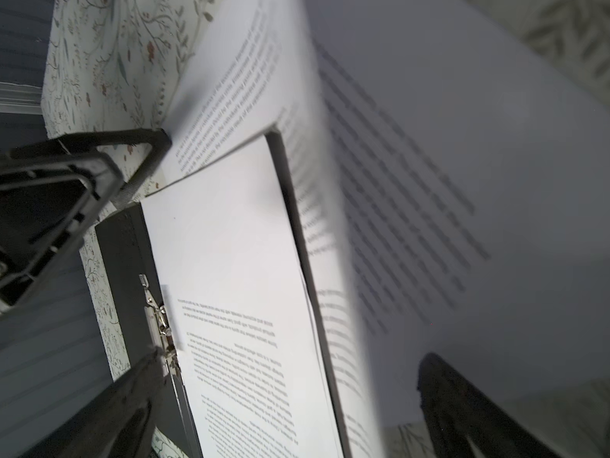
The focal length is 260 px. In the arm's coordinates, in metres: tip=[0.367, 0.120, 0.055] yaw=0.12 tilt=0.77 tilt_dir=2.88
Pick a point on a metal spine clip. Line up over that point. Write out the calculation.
Metal spine clip: at (157, 319)
Where the gripper would land: (350, 316)
Error right in the image ≈ -0.229 m
Error up in the image ≈ -0.089 m
Image right, in the arm's axes = (cos(yaw), sin(yaw)) = (cos(0.12), sin(0.12)) = (0.993, 0.120)
Image up, in the arm's axes = (-sin(yaw), cos(yaw)) = (-0.120, 0.993)
Move = error right * image right + error up * image up = -0.229 * (0.993, 0.120) + (-0.089) * (-0.120, 0.993) = (-0.217, -0.116) m
New position = tip + move = (0.367, 0.120) + (-0.217, -0.116) = (0.150, 0.004) m
Distance to move = sqrt((-0.217)^2 + (-0.116)^2) = 0.246 m
Lined up already (within 0.02 m)? 0.246 >= 0.02, so no
